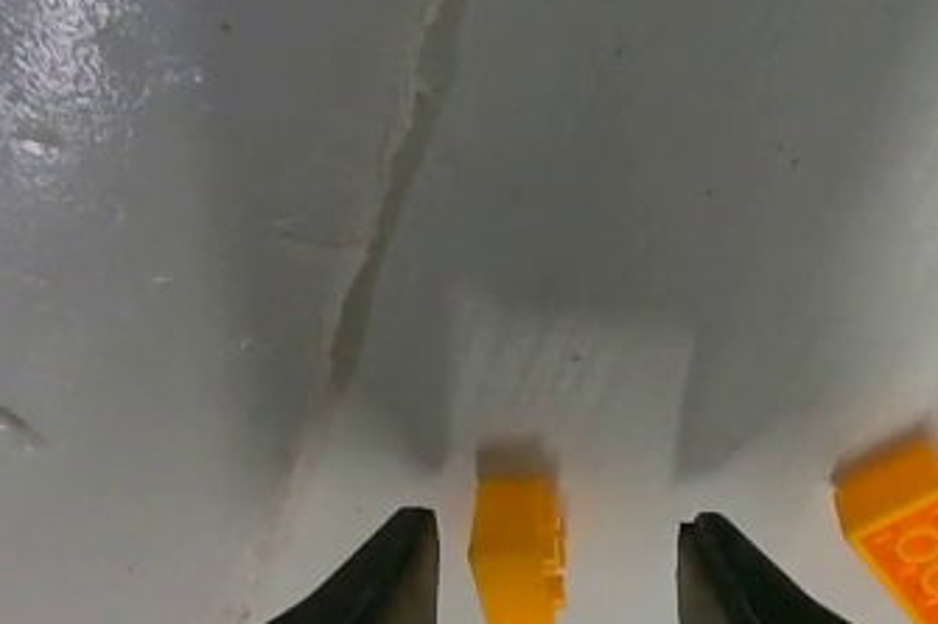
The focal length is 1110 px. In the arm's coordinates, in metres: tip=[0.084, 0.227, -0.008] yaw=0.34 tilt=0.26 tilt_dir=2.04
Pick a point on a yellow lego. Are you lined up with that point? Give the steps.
Yellow lego: at (513, 555)
Spot straight below the gripper: (554, 534)
Gap right in the picture ≈ -0.004 m
Gap up in the picture ≈ 0.000 m
Picture right, in the arm's axes = (cos(yaw), sin(yaw)) = (cos(0.34), sin(0.34)) = (0.943, 0.333)
Picture up, in the arm's axes = (-sin(yaw), cos(yaw)) = (-0.333, 0.943)
Move = gap right · picture right + gap up · picture up = -0.004 · (0.943, 0.333) + 0.000 · (-0.333, 0.943) = (-0.004, -0.001) m
New position = tip + move = (0.084, 0.227) + (-0.004, -0.001) = (0.080, 0.226) m
Length of the move = √((-0.004)² + (-0.001)²) = 0.004 m
Lined up (within 0.02 m)? 0.004 < 0.02, so yes
